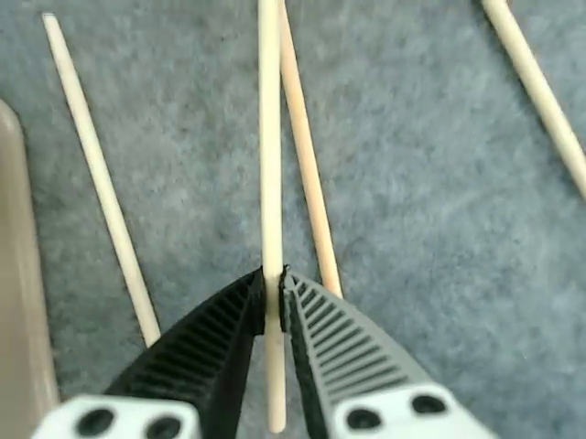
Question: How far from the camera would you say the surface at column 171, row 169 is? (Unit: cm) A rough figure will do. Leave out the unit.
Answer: 15

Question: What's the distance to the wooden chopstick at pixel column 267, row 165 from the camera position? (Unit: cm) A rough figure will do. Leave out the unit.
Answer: 12

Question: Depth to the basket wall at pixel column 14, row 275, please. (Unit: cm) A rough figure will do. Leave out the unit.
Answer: 15

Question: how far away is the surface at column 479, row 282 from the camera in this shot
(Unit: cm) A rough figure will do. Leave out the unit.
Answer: 14

